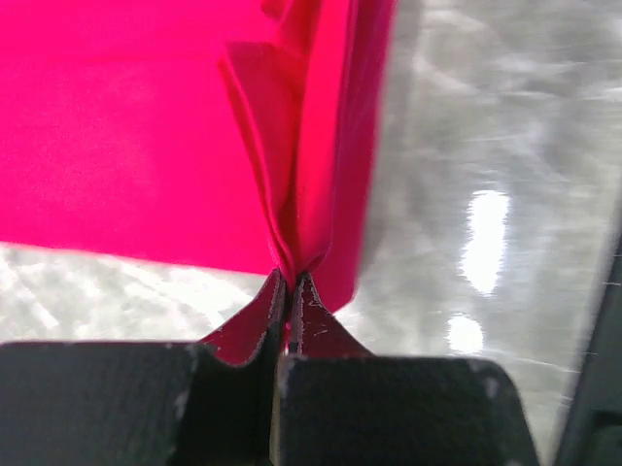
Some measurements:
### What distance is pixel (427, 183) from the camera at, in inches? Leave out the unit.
8.3

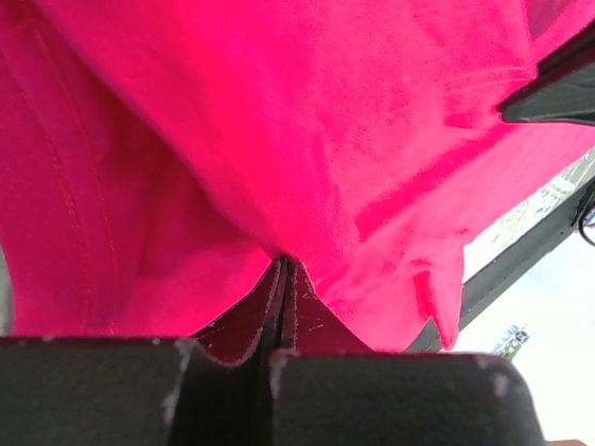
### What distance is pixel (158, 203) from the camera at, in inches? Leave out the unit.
5.0

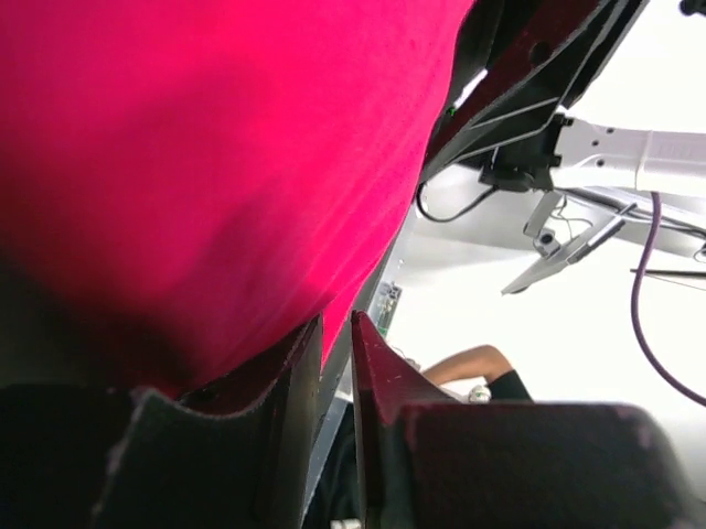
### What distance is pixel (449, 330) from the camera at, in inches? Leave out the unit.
49.9

